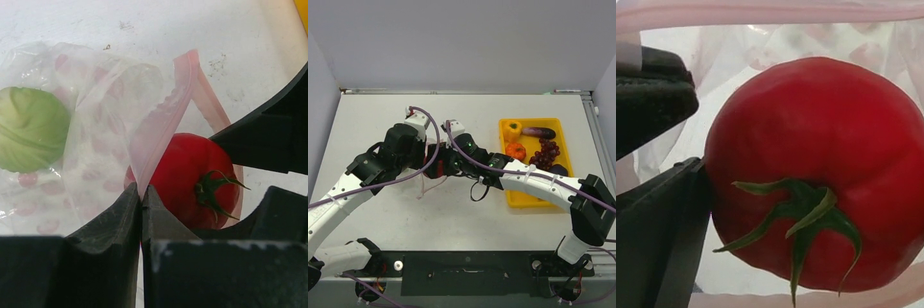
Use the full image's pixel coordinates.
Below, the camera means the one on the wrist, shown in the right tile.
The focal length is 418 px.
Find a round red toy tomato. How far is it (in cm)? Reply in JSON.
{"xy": [831, 128], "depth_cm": 11.2}
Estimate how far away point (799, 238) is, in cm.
11.6
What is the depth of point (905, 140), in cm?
11.8
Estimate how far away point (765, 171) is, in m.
0.115
